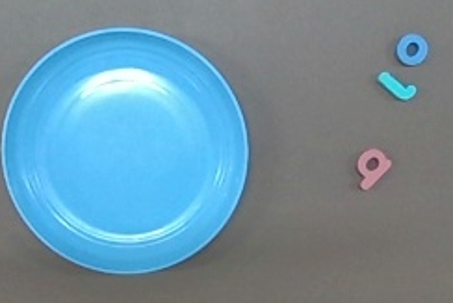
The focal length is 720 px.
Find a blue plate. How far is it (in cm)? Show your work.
Pixel: (123, 149)
Endpoints: (0, 151), (249, 151)
Size in the image = 249 − 0 = 249 px
Real size ≈ 20.0 cm
Distance from the camera = focal length × real size / size in the image = 720 × 20.0 / 249 = 57.8 cm
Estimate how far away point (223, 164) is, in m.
0.593
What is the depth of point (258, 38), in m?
0.587
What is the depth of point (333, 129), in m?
0.602
